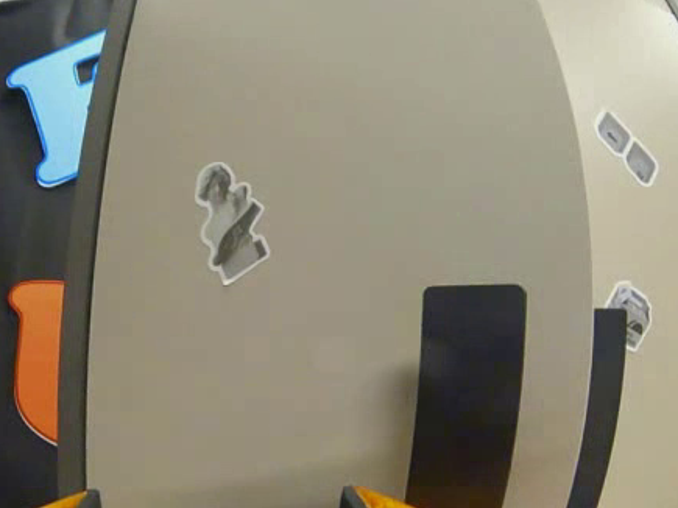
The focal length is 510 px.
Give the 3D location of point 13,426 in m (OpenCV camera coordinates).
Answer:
(-0.502, 0.310, 0.616)

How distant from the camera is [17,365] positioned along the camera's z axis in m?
0.650

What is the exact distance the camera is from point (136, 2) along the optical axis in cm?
29.3

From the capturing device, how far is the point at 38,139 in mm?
782

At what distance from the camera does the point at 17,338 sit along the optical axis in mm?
664

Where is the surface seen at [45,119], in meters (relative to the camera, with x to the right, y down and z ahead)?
(-0.530, -0.299, 0.780)

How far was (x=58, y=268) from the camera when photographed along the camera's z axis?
0.734m

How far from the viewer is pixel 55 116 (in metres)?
0.786

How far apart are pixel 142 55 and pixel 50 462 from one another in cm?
70.4

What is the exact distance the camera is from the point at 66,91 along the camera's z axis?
0.799 meters

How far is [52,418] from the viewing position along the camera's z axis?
0.635 metres

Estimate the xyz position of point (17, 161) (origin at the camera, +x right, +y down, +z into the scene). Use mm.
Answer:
(-570, -204, 752)

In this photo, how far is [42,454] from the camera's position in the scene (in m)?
0.621
